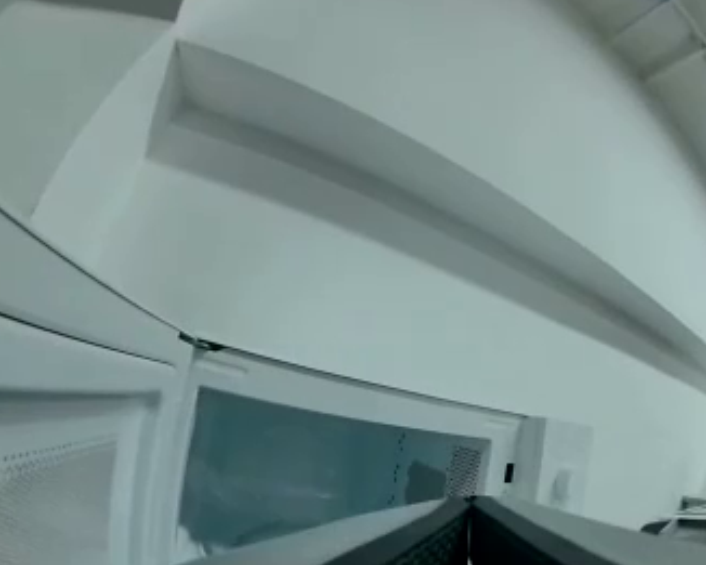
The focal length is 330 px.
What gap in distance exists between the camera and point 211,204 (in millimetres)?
631

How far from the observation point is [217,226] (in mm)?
623

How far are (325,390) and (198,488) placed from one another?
0.304m

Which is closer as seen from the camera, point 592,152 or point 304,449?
point 304,449

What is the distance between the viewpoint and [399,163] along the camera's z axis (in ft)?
2.227

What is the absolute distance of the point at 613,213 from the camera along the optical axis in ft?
2.586

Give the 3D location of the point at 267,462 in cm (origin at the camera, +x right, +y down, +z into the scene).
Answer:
(-14.3, 26.2, 46.7)

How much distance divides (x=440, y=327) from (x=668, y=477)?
1.310 m

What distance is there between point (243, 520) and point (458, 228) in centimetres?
72.6

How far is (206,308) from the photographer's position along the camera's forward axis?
577 millimetres

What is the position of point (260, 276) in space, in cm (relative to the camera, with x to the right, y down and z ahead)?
(-16.5, -1.3, 61.8)

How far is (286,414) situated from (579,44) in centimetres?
175.5

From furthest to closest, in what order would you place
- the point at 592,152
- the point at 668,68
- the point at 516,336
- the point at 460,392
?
the point at 668,68 → the point at 592,152 → the point at 516,336 → the point at 460,392

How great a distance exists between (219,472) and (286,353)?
22.3cm

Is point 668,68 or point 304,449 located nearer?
point 304,449

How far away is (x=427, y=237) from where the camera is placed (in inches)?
29.27

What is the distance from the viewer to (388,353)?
0.637m

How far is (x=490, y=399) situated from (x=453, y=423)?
456mm

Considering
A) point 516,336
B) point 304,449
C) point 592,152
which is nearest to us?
point 304,449

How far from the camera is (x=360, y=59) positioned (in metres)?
0.626

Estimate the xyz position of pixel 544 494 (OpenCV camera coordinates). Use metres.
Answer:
(0.186, 0.222, 0.251)

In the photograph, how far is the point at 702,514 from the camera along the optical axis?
7.2 centimetres

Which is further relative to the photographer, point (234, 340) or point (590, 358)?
point (590, 358)
